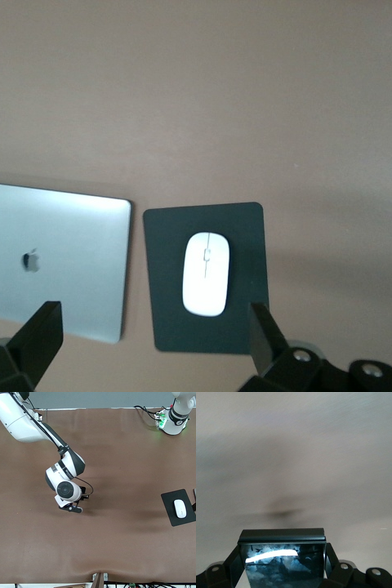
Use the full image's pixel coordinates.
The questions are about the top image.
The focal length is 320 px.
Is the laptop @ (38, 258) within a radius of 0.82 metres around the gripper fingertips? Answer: Yes.
